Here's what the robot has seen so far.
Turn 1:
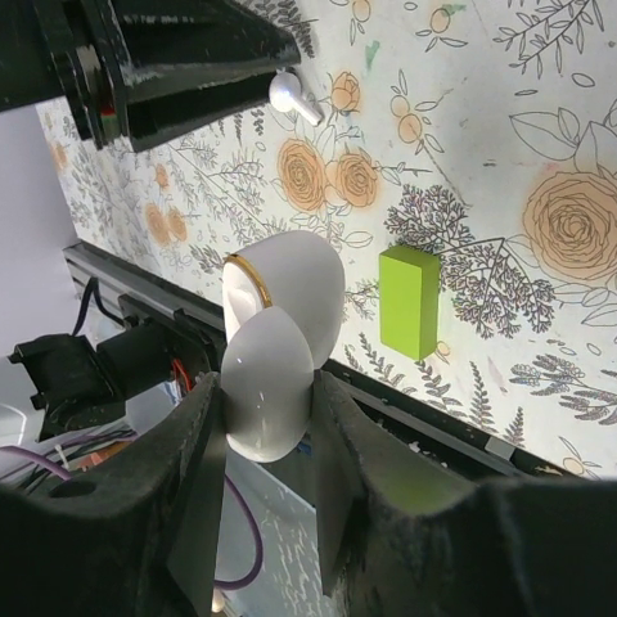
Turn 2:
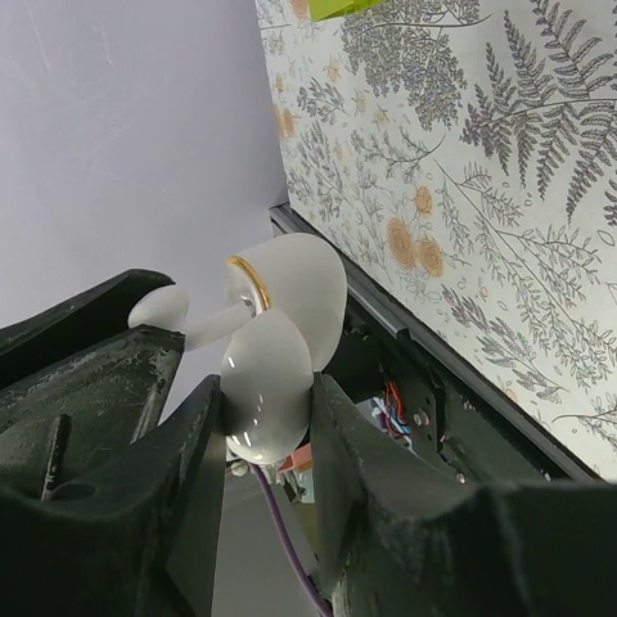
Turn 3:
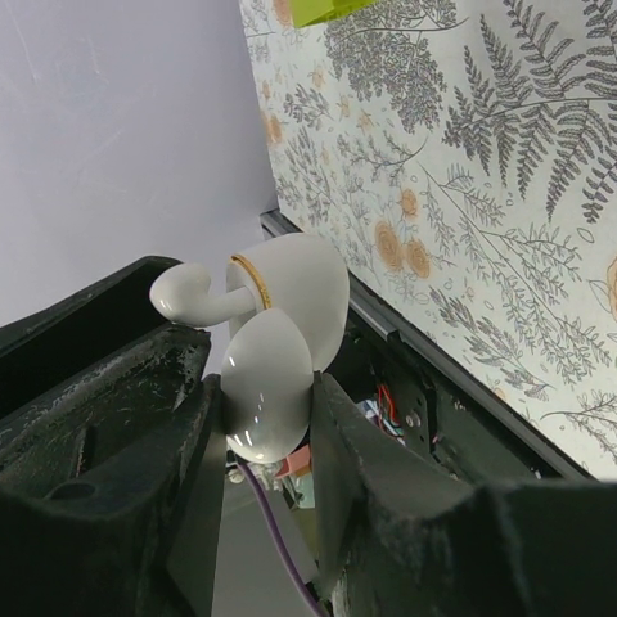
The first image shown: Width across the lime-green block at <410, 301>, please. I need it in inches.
1.1

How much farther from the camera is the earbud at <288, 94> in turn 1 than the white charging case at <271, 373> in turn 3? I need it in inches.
5.7

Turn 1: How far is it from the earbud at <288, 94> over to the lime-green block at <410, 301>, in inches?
4.6

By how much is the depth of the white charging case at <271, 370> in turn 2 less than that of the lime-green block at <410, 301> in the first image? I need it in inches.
5.0

